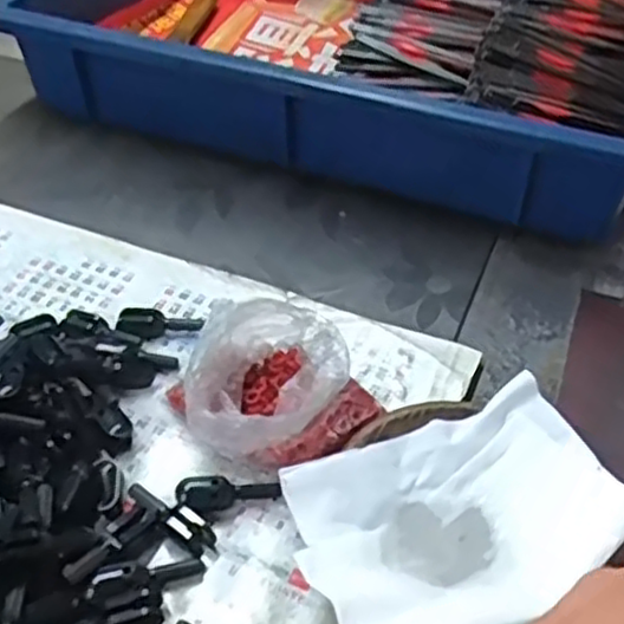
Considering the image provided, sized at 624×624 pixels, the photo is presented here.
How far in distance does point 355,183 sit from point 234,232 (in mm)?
83

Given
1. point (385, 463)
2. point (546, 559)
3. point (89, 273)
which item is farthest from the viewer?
point (89, 273)

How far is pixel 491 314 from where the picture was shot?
426 millimetres

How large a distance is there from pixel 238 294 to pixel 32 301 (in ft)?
0.361

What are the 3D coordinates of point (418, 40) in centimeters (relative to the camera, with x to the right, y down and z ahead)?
(8.0, -20.3, 58.8)

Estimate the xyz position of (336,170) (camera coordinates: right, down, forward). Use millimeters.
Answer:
(15, -89, 499)

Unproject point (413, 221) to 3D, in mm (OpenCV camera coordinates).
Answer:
(62, -55, 483)

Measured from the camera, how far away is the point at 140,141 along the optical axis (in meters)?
0.550

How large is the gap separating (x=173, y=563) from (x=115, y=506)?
3.3 centimetres

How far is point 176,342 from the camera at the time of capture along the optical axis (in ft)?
1.353

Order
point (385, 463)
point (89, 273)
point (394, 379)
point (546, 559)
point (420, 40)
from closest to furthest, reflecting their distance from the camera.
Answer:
point (546, 559), point (385, 463), point (394, 379), point (89, 273), point (420, 40)

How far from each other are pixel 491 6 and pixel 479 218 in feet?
0.699

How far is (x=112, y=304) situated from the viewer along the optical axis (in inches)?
17.10

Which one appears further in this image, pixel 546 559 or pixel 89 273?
pixel 89 273

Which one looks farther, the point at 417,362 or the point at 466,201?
the point at 466,201

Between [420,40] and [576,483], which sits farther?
[420,40]

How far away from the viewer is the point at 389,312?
425mm

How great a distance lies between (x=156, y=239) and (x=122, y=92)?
0.116 m

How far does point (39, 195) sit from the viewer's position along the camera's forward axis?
1.682 ft

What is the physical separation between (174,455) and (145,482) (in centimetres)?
1.8

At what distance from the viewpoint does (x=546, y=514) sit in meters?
0.317

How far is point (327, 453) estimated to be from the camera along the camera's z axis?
1.129 feet

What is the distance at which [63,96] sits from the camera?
1.810 feet
